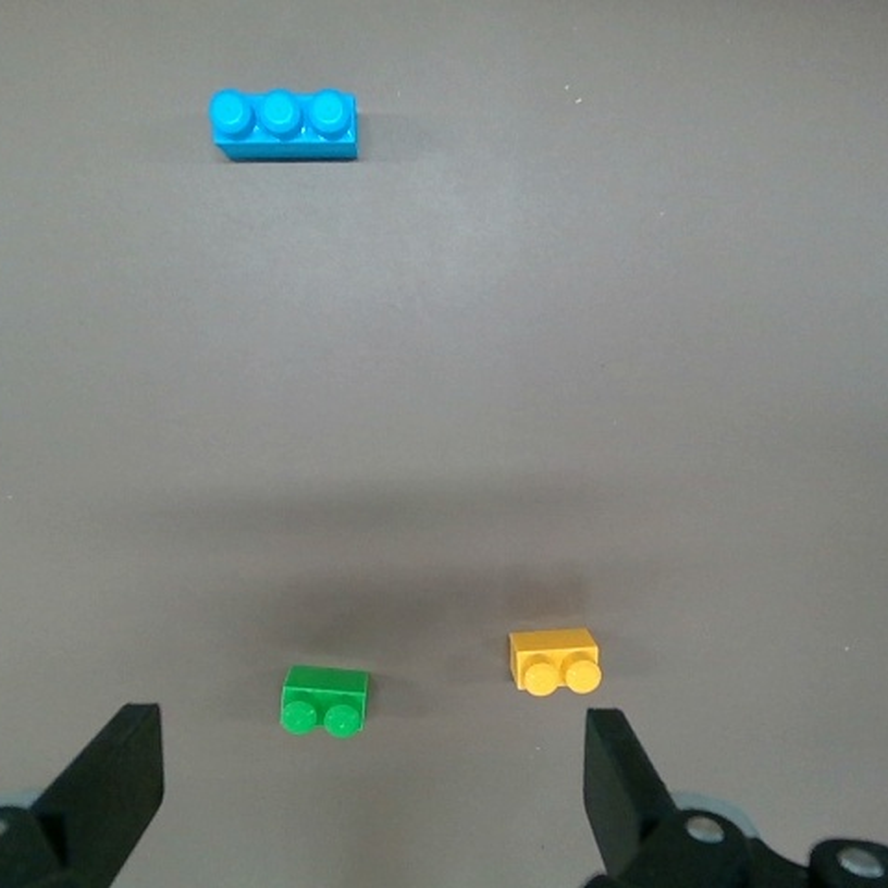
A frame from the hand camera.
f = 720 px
The gripper's remaining advance to be level with the block at column 278, row 124 is 32.0cm.
The gripper's remaining advance to be level with the green brick at column 319, row 694 is 35.7cm.
Aligning the TCP with the block at column 278, row 124 requires a shift to the left.
Aligning the TCP with the green brick at column 319, row 694 requires a shift to the left.
